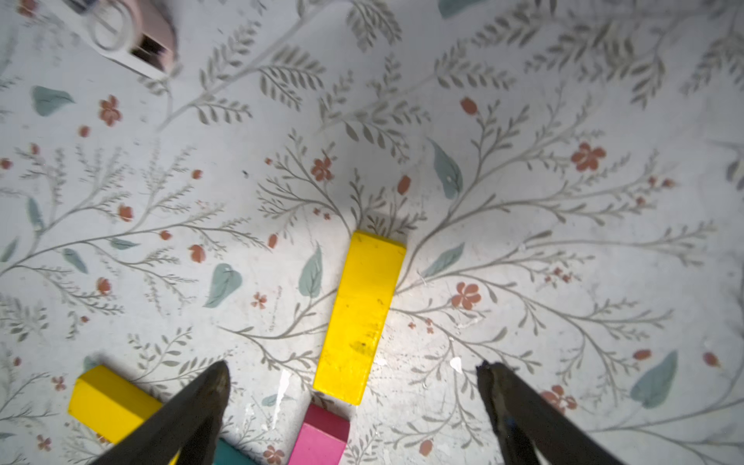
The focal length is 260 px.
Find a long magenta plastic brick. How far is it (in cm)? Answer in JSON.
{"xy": [324, 431], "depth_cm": 15.3}
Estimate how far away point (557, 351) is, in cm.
14.4
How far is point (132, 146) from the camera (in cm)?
16.4
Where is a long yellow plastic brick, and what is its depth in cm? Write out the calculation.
Pixel: (376, 255)
Edges: (334, 396), (381, 237)
Span in pixels = √((381 - 334)² + (396 - 237)²) = 166 px
Actual span ≈ 9.1 cm
Distance = focal length × actual span / span in pixels = 260 × 9.1 / 166 = 14.3 cm
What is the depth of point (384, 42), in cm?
13.8
